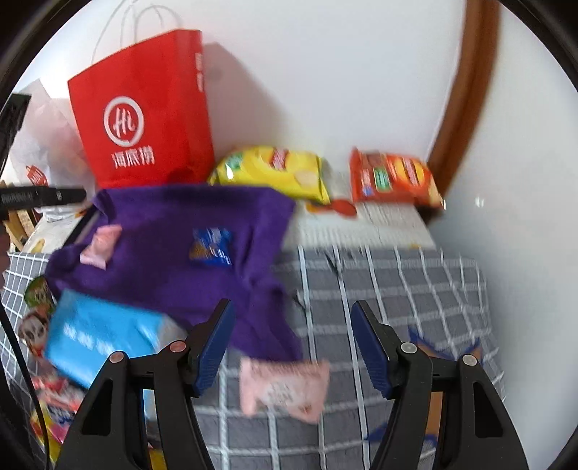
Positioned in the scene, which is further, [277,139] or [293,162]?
[277,139]

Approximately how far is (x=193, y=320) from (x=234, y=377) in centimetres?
6.4

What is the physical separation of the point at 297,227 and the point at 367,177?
0.523ft

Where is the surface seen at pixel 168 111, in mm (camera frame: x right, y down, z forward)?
(-166, -179, 223)

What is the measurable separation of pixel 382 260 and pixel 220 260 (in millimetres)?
197

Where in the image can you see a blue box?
(101,336)

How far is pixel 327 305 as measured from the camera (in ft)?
0.741

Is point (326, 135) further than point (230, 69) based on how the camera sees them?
Yes

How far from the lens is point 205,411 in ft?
0.477

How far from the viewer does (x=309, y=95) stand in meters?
0.321

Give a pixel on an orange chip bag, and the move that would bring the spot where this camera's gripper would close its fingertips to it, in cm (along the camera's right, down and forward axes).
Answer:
(393, 177), offset (17.9, -16.0, 22.9)

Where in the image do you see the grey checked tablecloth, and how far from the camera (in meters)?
(397, 274), 0.258 meters

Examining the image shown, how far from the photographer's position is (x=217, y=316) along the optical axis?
9.2 cm

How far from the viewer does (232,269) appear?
24.2 cm

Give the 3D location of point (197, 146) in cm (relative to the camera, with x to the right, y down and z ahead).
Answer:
(-15.0, -15.5, 30.2)

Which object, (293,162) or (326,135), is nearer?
(293,162)

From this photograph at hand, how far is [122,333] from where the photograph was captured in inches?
5.05

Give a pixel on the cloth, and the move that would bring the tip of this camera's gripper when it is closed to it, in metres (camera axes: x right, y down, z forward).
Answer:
(173, 246), offset (-0.158, -0.037, 0.134)

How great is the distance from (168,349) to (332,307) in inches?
7.09

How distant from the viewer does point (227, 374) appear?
173 millimetres

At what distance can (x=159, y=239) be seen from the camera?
0.885ft

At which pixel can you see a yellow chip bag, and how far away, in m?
(274,171), 0.335 m
